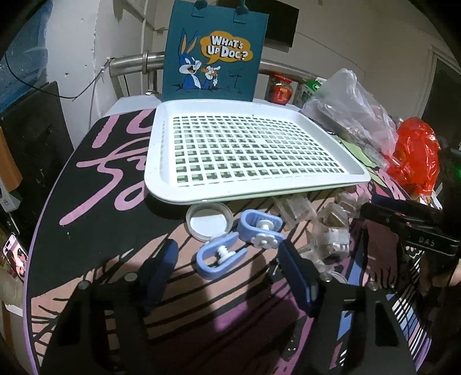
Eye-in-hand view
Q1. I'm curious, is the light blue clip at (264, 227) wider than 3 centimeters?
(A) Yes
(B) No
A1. A

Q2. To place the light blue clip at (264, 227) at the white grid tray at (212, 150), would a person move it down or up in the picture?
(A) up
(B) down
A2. A

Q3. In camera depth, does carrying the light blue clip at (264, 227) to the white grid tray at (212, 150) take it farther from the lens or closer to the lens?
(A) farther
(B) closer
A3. A

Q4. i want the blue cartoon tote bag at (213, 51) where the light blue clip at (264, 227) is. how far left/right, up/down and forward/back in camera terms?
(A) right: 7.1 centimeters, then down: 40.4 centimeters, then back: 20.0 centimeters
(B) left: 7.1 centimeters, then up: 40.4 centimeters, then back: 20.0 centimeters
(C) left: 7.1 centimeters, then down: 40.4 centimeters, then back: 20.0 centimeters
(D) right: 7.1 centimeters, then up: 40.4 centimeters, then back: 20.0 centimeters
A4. A

